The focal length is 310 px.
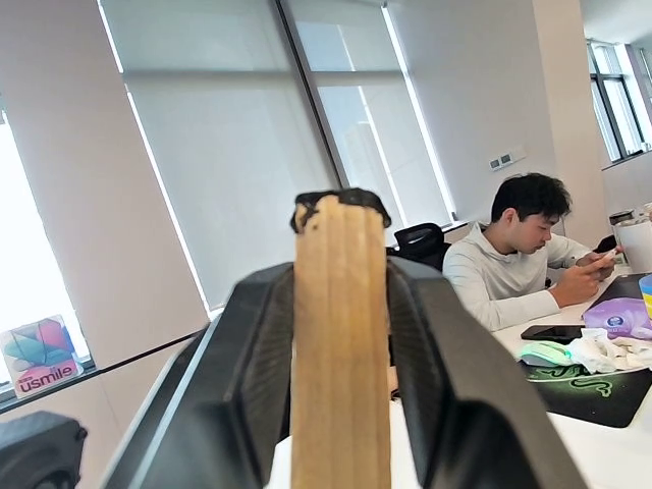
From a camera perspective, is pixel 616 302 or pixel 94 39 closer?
pixel 616 302

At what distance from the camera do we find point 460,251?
3.764ft

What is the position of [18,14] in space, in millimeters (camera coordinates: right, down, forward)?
(-1355, -1053, 1269)

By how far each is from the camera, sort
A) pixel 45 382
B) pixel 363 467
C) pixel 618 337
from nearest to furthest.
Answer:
pixel 363 467
pixel 618 337
pixel 45 382

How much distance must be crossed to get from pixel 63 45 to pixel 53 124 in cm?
37.8

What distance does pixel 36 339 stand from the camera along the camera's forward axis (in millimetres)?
1279

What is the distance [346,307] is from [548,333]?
0.92 metres

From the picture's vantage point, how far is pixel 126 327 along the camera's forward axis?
1.38 metres

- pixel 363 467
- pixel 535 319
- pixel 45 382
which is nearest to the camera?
pixel 363 467

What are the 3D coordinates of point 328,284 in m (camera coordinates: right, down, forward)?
(-0.001, 0.008, 0.092)

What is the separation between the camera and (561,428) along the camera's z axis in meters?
0.50

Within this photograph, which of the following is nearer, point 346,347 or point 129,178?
point 346,347

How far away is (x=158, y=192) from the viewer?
4.945ft

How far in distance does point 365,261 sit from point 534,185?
46.03 inches

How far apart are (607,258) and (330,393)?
3.831 feet

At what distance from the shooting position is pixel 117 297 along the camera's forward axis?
54.22 inches

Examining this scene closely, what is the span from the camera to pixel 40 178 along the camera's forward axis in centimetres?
128.3

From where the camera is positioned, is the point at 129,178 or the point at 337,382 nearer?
the point at 337,382

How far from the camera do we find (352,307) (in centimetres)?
9.0

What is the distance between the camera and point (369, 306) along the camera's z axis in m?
0.09

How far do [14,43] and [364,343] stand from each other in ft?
6.64

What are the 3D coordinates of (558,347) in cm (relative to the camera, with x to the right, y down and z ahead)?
(49.4, 19.6, 67.7)

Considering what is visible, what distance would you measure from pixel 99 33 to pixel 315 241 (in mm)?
2014
